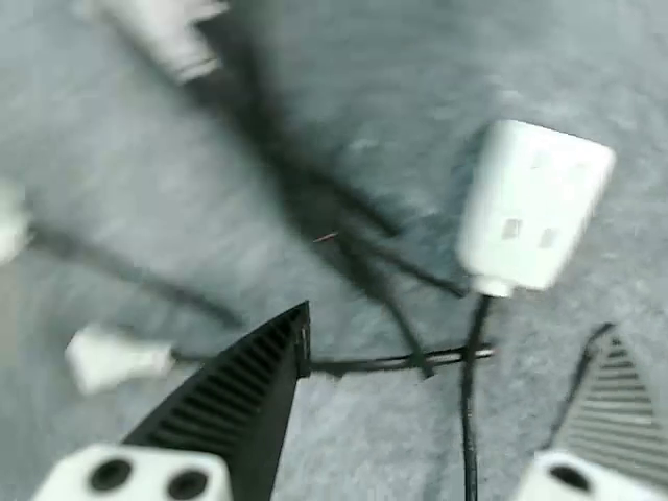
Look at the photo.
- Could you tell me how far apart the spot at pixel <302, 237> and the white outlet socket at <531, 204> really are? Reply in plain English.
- The actual distance between the spot at pixel <302, 237> and the white outlet socket at <531, 204> is close to 79 millimetres.
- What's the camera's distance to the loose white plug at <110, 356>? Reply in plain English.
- The loose white plug at <110, 356> appears at a camera distance of 186 millimetres.
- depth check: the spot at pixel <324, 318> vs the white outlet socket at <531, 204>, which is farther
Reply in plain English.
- From the camera's viewpoint, the farther of the spot at pixel <324, 318> and the white outlet socket at <531, 204> is the spot at pixel <324, 318>.
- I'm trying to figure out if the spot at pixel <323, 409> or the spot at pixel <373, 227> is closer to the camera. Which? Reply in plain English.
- In the comparison between the spot at pixel <323, 409> and the spot at pixel <373, 227>, the closer to the camera is the spot at pixel <373, 227>.
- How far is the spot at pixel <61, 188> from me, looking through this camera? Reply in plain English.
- The z-distance from the camera to the spot at pixel <61, 188> is 177 millimetres.
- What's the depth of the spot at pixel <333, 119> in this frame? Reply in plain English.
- Relative to the camera, the spot at pixel <333, 119> sits at a depth of 158 millimetres.
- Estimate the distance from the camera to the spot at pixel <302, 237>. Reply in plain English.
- Looking through the camera, the spot at pixel <302, 237> is about 174 millimetres away.
